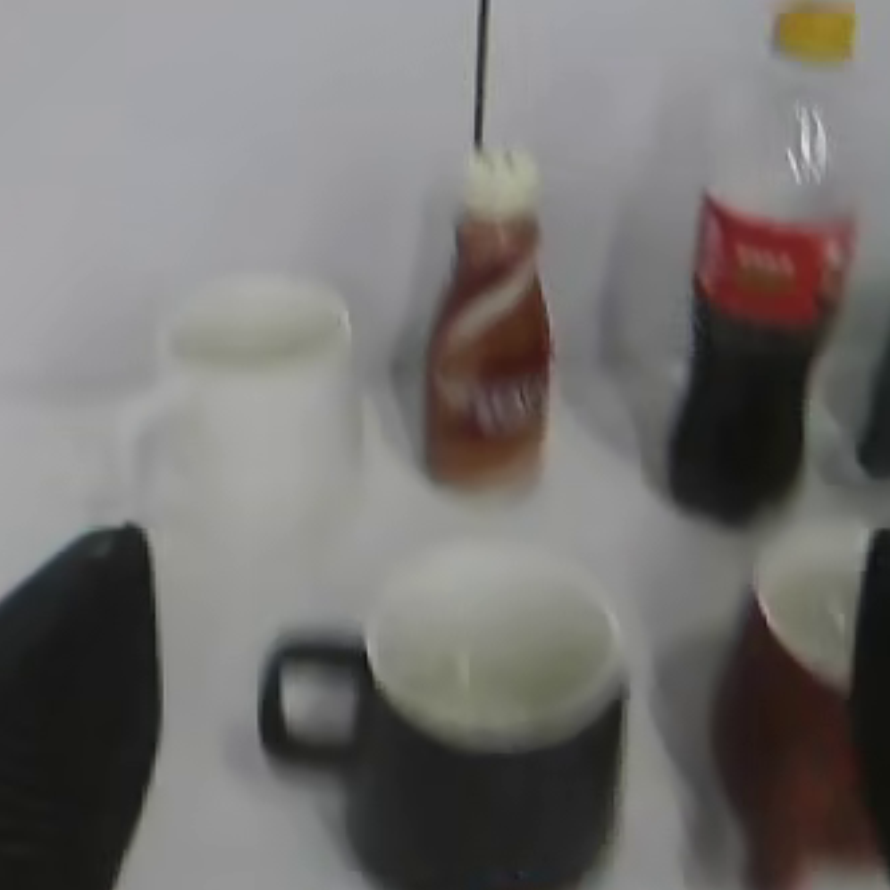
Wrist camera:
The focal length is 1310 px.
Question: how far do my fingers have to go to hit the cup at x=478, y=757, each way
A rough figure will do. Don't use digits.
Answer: One millimetre to the left; one hundred ninety millimetres down; one hundred ninety-eight millimetres forward

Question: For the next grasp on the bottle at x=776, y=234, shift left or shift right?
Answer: Right

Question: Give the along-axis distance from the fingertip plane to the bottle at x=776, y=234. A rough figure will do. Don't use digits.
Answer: Three hundred eighty-two millimetres

